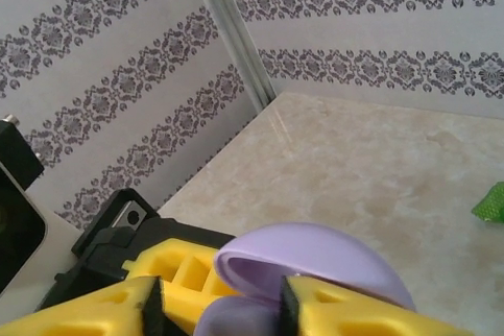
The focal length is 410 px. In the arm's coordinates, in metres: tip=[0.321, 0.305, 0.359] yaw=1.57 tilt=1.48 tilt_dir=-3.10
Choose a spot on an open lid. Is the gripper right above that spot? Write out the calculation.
Open lid: at (325, 253)
Where the gripper would land: (240, 320)
Gap right in the image: about 0.025 m
Gap up in the image: about 0.002 m
Image right, in the arm's axes = (cos(yaw), sin(yaw)) = (cos(1.57), sin(1.57)) = (0.001, 1.000)
Image up, in the arm's axes = (-sin(yaw), cos(yaw)) = (-1.000, 0.001)
Move = gap right * image right + gap up * image up = 0.025 * (0.001, 1.000) + 0.002 * (-1.000, 0.001) = (-0.002, 0.025) m
Goal = tip + move = (0.321, 0.305) + (-0.002, 0.025) = (0.319, 0.330) m
Distance to move = sqrt((-0.002)^2 + 0.025^2) = 0.025 m
Lined up (within 0.02 m)? 0.025 >= 0.02, so no
